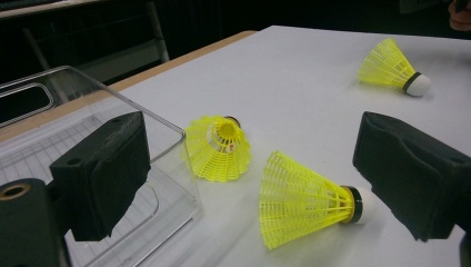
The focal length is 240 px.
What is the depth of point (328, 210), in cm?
16.4
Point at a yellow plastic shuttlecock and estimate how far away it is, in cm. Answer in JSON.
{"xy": [387, 69], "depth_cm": 31.3}
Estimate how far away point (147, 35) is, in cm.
176.2
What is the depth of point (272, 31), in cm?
65.1
